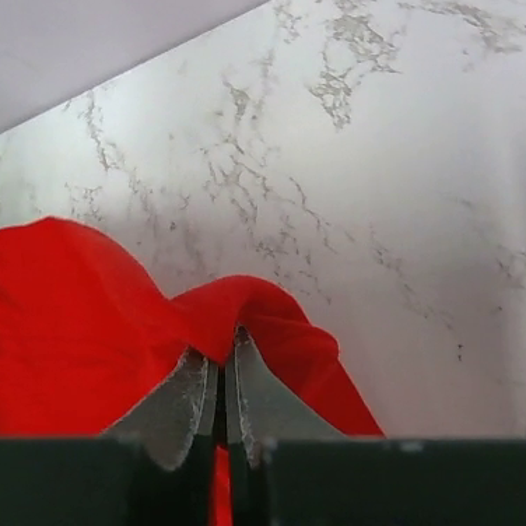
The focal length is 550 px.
Should you shift left or right to be lined up with the red cloth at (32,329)? From what I can see, left.
Give the along-axis distance from the fingertip plane to the red cloth. The red cloth: 80 mm.
